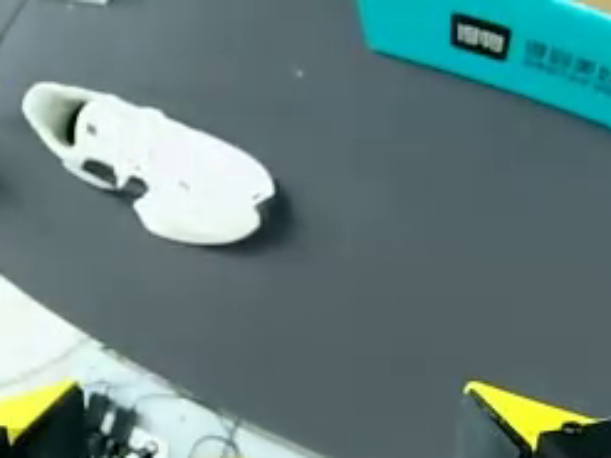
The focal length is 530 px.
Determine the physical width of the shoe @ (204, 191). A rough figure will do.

0.09 m, roughly.

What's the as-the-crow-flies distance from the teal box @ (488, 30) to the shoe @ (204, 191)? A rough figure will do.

~0.30 m

